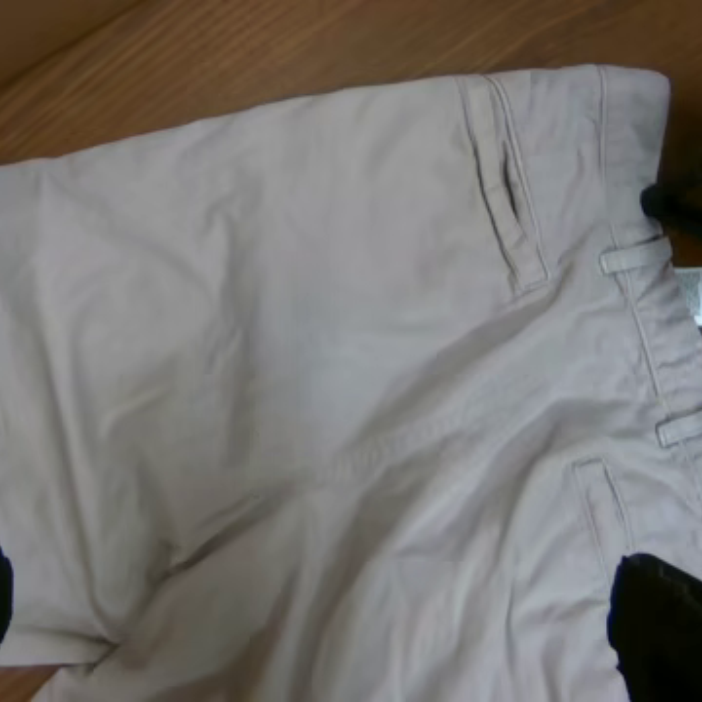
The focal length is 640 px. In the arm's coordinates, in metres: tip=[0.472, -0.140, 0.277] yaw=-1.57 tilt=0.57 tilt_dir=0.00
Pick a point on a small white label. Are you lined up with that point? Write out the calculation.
Small white label: at (695, 279)
Where the gripper would land: (308, 465)
Offset right in the picture ~ 0.237 m
Offset up in the picture ~ 0.117 m
Picture right, in the arm's axes = (cos(yaw), sin(yaw)) = (cos(-1.57), sin(-1.57)) = (0.001, -1.000)
Picture up, in the arm's axes = (-sin(yaw), cos(yaw)) = (1.000, 0.001)
Move = offset right * picture right + offset up * picture up = 0.237 * (0.001, -1.000) + 0.117 * (1.000, 0.001) = (0.117, -0.237) m
New position = tip + move = (0.472, -0.140) + (0.117, -0.237) = (0.589, -0.377) m
Distance to move = sqrt(0.117**2 + (-0.237)**2) = 0.264 m
Lined up (within 0.02 m)? 0.264 >= 0.02, so no
